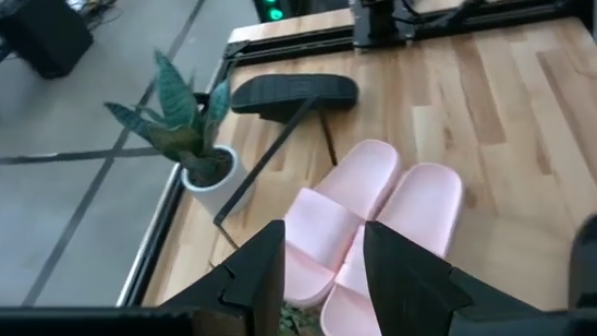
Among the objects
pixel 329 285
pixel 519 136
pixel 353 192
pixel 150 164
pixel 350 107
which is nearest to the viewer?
pixel 329 285

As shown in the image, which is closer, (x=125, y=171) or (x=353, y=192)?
(x=353, y=192)

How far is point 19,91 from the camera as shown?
319.5 centimetres

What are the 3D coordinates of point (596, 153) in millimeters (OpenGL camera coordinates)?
(423, 21, -496)

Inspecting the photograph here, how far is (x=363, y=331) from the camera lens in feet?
1.186

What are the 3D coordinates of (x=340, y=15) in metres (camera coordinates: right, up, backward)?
(0.105, 0.379, -0.889)

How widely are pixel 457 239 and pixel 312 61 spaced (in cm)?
53.1

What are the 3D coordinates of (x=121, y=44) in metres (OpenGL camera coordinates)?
(-1.653, 1.154, -3.303)

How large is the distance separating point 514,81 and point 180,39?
2991 millimetres

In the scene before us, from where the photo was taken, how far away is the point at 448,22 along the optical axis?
2.412ft

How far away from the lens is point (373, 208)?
1.399ft

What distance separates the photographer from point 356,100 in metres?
0.658

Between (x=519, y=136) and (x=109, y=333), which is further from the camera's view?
(x=519, y=136)

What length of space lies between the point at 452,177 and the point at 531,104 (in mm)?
261

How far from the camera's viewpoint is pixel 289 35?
2.890 feet

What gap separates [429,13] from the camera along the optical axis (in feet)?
2.528

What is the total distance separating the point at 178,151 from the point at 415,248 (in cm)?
43.3

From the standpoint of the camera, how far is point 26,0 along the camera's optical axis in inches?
114.17

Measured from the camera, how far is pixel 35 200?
7.215 feet

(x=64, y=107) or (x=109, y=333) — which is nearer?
(x=109, y=333)

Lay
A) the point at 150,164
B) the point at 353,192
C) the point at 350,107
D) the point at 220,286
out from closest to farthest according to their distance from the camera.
the point at 220,286 → the point at 353,192 → the point at 350,107 → the point at 150,164

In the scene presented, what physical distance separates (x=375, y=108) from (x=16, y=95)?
145.43 inches

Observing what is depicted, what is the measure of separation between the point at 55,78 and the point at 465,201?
12.357 feet
